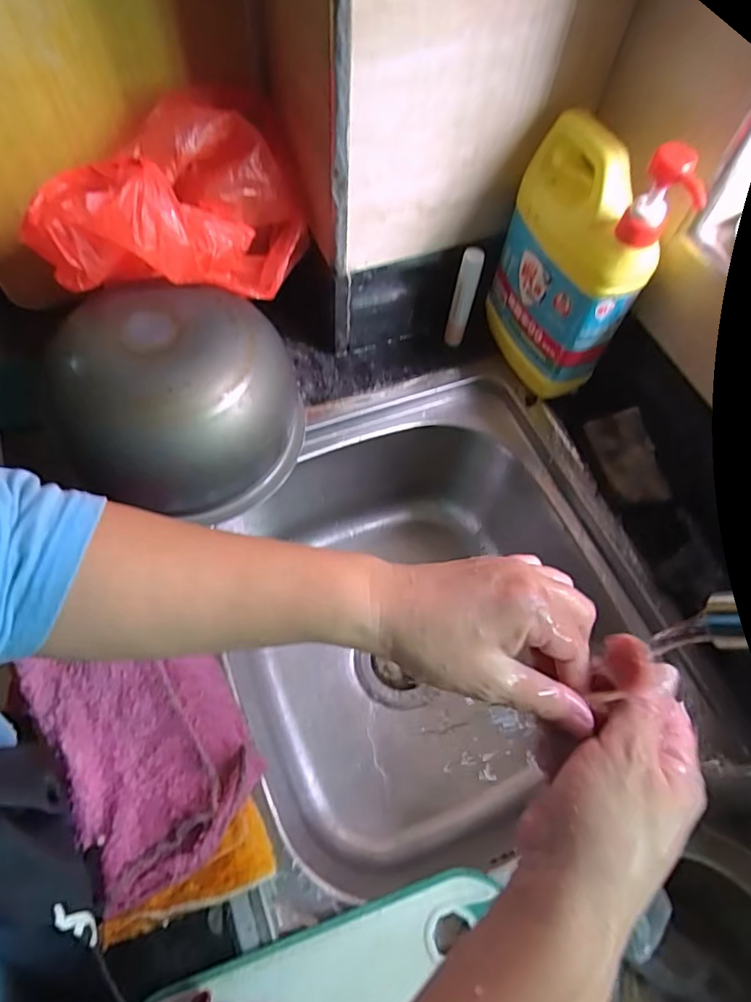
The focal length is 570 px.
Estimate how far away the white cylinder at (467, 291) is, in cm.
60.4
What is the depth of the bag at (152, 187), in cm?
49.0
